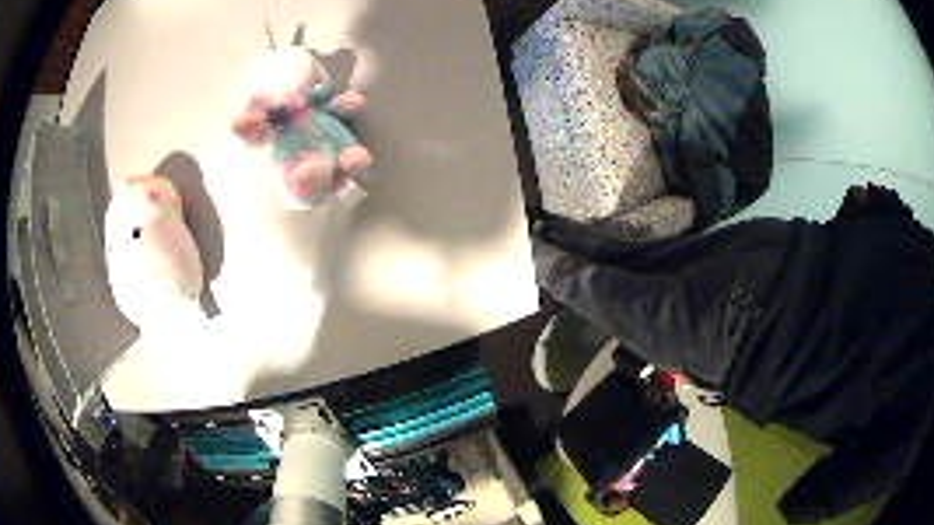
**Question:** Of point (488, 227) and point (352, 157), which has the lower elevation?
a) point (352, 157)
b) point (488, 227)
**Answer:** b

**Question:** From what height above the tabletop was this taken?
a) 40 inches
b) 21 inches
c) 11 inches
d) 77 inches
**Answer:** c

